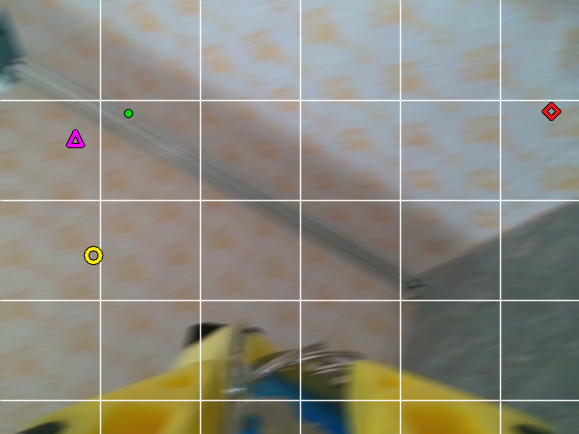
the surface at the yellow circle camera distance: 75.4 centimeters
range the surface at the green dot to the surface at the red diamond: 74.2 centimeters
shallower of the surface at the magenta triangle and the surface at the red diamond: the surface at the red diamond
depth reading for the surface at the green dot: 84.3 centimeters
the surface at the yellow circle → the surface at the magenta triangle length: 25.4 centimeters
